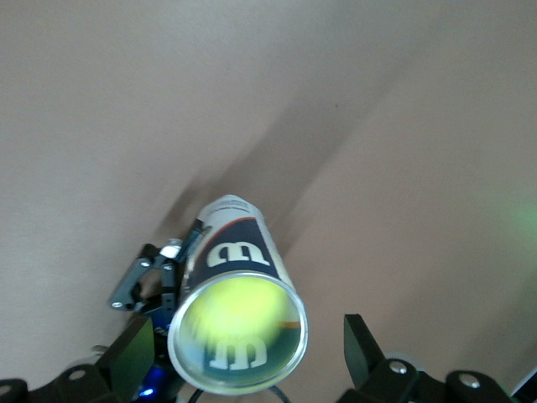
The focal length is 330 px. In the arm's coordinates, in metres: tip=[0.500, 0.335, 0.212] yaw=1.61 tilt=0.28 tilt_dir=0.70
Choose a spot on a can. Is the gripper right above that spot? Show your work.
Can: at (224, 361)
Going straight down, the gripper lands at: (244, 295)
Error right in the image ≈ -0.013 m
Error up in the image ≈ -0.035 m
Image right, in the arm's axes = (cos(yaw), sin(yaw)) = (cos(1.61), sin(1.61)) = (-0.039, 0.999)
Image up, in the arm's axes = (-sin(yaw), cos(yaw)) = (-0.999, -0.039)
Move = error right × image right + error up × image up = -0.013 × (-0.039, 0.999) + (-0.035) × (-0.999, -0.039) = (0.035, -0.012) m
Goal = tip + move = (0.500, 0.335) + (0.035, -0.012) = (0.535, 0.323) m
Length of the move = √(0.035² + (-0.012)²) = 0.037 m
Lined up (within 0.02 m)? 0.037 ≥ 0.02, so no
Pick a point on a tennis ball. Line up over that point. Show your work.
Tennis ball: at (239, 308)
Going straight down, the gripper lands at: (244, 295)
Error right in the image ≈ -0.003 m
Error up in the image ≈ -0.009 m
Image right, in the arm's axes = (cos(yaw), sin(yaw)) = (cos(1.61), sin(1.61)) = (-0.039, 0.999)
Image up, in the arm's axes = (-sin(yaw), cos(yaw)) = (-0.999, -0.039)
Move = error right × image right + error up × image up = -0.003 × (-0.039, 0.999) + (-0.009) × (-0.999, -0.039) = (0.009, -0.003) m
Goal = tip + move = (0.500, 0.335) + (0.009, -0.003) = (0.509, 0.332) m
Length of the move = √(0.009² + (-0.003)²) = 0.009 m
Lined up already (within 0.02 m)? 0.009 < 0.02, so yes
